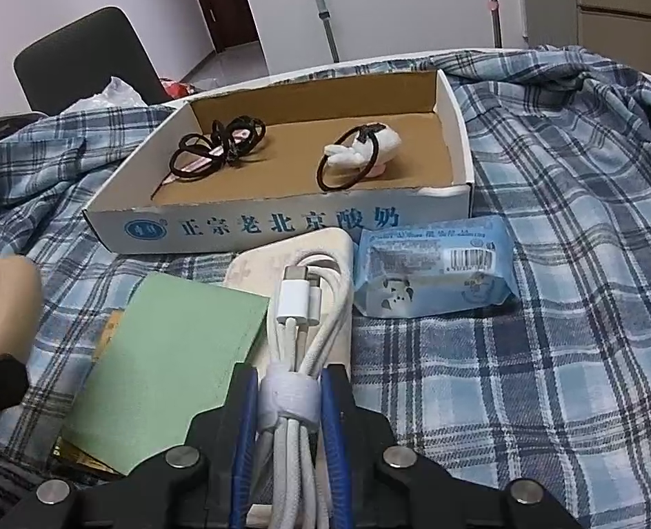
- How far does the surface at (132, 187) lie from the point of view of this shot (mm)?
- 298 millimeters
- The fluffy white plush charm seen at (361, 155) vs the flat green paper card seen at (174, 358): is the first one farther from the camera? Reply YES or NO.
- YES
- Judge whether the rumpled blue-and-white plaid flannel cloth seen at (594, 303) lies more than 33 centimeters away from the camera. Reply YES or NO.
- NO
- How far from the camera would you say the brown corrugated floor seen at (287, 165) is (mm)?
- 322 millimeters
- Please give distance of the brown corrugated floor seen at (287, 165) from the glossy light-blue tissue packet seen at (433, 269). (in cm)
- 17.7 centimeters
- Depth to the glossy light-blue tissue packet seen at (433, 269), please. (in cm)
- 18.2 centimeters
